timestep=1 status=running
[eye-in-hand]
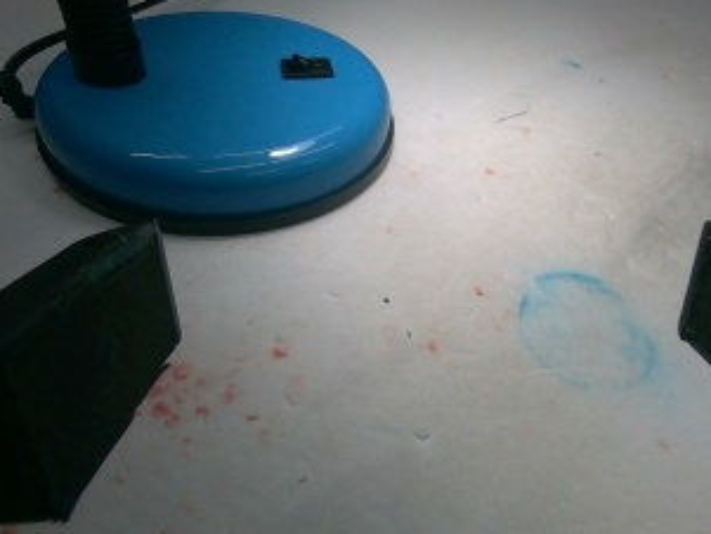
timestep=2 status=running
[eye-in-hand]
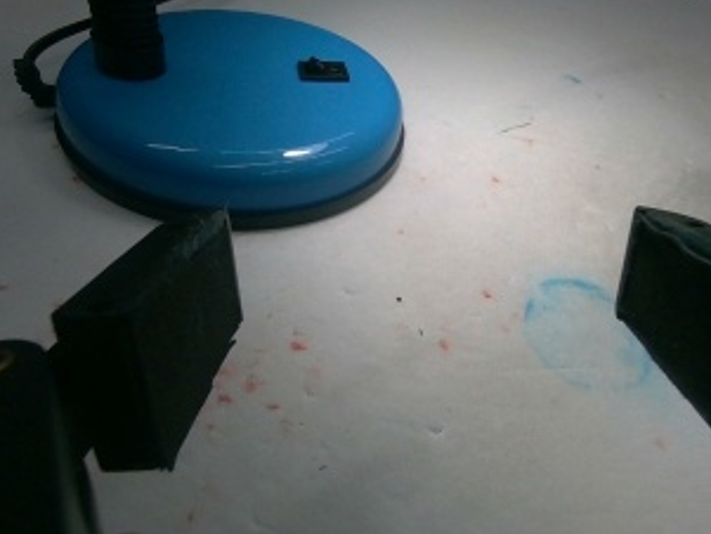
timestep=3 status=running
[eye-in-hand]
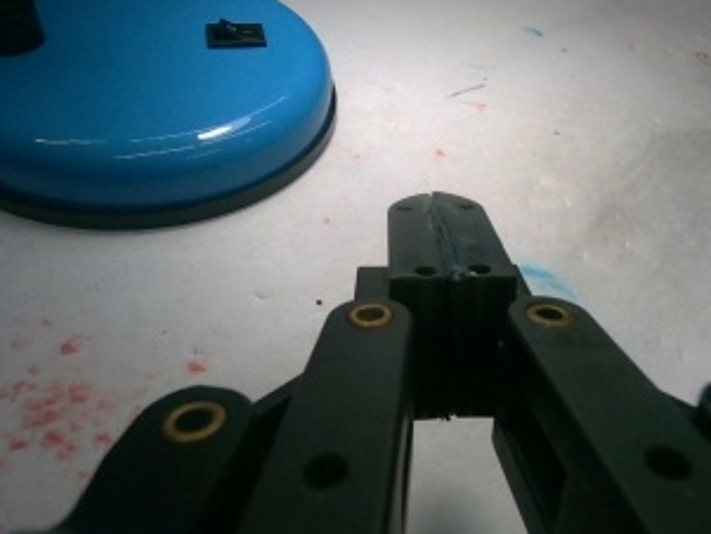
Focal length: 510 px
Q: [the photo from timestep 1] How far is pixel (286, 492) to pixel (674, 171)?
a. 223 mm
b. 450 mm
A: a. 223 mm
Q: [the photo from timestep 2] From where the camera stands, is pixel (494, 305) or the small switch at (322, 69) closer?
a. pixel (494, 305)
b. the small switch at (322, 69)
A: a. pixel (494, 305)
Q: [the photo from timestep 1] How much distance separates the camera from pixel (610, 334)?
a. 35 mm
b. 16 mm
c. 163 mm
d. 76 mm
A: c. 163 mm
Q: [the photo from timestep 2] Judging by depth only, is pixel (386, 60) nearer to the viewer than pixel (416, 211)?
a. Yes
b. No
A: b. No
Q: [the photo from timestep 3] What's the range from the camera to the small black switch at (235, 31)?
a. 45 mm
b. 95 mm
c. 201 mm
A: c. 201 mm
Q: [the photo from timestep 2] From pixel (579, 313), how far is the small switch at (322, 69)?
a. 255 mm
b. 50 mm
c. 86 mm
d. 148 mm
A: d. 148 mm
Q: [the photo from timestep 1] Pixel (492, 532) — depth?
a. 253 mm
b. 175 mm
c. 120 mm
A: c. 120 mm
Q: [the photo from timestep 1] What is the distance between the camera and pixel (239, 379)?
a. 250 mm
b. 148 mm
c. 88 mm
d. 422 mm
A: b. 148 mm
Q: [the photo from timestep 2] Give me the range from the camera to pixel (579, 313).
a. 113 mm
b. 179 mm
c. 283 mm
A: b. 179 mm
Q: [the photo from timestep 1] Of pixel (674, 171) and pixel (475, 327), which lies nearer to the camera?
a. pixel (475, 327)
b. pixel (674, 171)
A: a. pixel (475, 327)
